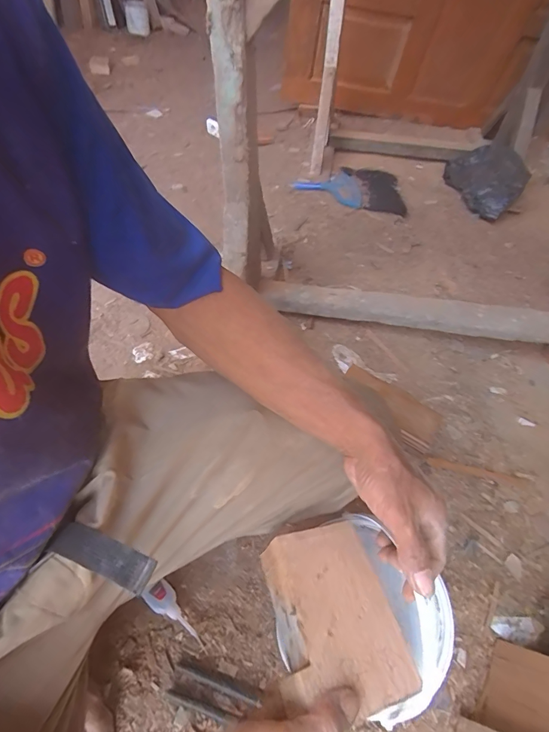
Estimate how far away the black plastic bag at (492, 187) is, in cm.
131.1
